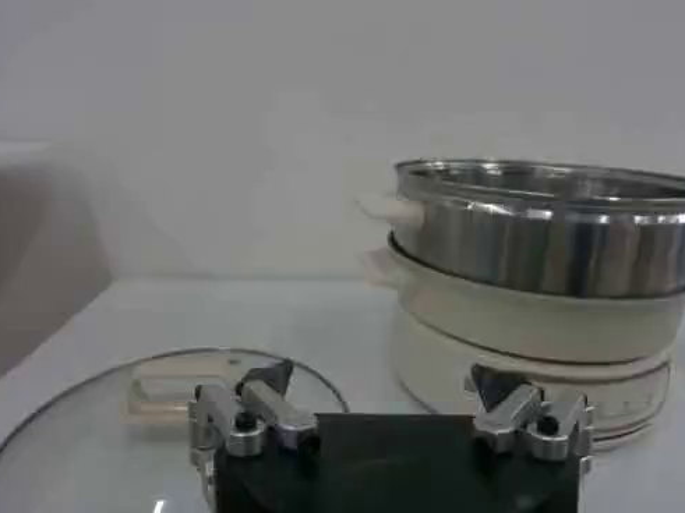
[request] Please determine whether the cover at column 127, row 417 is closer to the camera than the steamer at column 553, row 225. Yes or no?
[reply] No
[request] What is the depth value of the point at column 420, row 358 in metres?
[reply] 0.434 m, roughly.
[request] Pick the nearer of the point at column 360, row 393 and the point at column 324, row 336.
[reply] It looks like the point at column 360, row 393 is nearer.
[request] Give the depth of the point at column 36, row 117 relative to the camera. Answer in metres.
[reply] 0.696 m from the camera.
